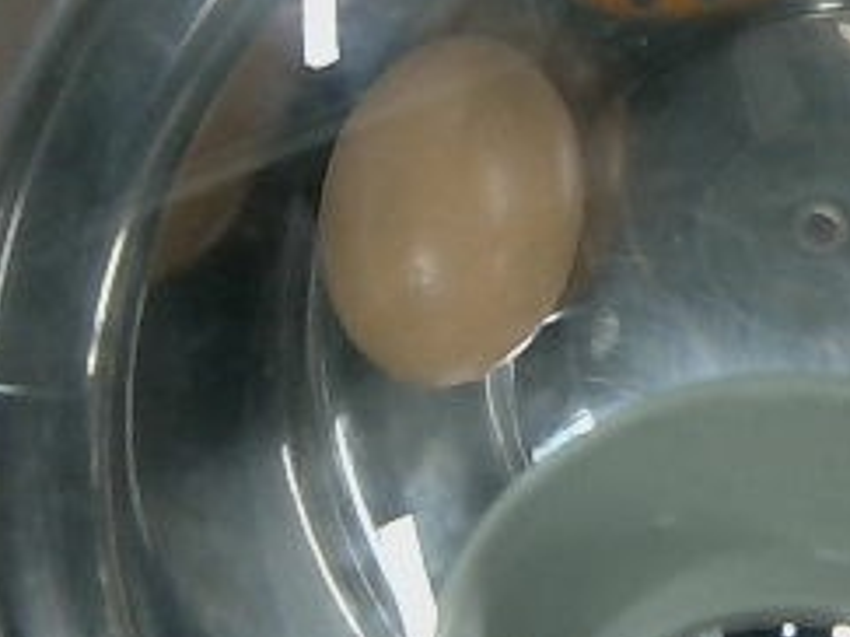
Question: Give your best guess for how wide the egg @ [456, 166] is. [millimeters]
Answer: 37 millimetres

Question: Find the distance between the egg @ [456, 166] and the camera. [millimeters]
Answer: 226 millimetres

